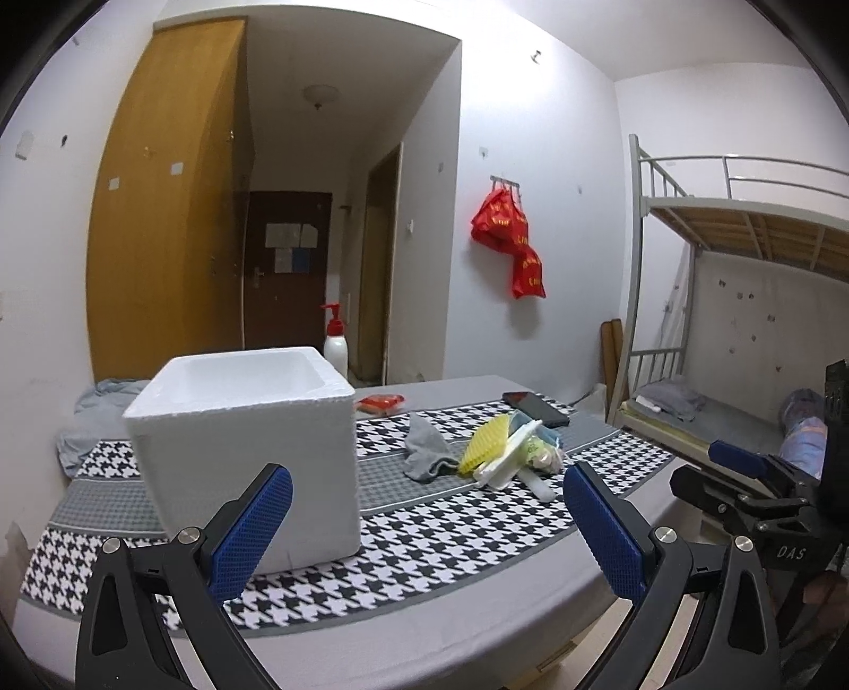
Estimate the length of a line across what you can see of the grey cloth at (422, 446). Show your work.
True span ≈ 6.6 cm
Edges: (406, 446), (451, 448)
Apparent span = √((451 − 406)² + (448 − 446)²) = 45 px
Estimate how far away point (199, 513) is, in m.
0.185
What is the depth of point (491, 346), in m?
1.796
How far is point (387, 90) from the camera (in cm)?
186.6
